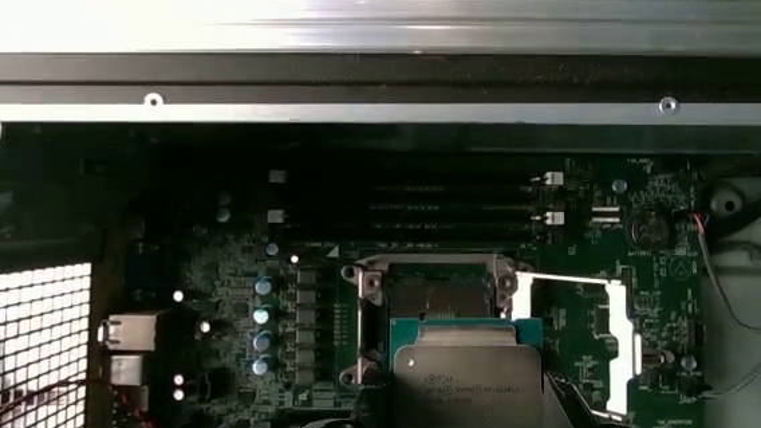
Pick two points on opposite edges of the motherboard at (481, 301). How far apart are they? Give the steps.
Actual size ≈ 30.2 cm
Opposite edges: (129, 300), (698, 302)
Size in pixels = √((698 − 129)² + (302 − 300)²) = 569 px
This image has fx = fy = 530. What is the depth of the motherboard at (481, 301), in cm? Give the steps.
Depth = focal length × actual size ÷ size in pixels = 530 × 30.2 ÷ 569 = 28.1 cm
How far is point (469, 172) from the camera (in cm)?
28.7
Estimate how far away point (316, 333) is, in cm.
27.9
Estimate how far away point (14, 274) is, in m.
0.199
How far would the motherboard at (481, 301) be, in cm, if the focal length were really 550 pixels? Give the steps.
Depth = focal length × actual size ÷ size in pixels = 550 × 30.2 ÷ 569 = 29.2 cm
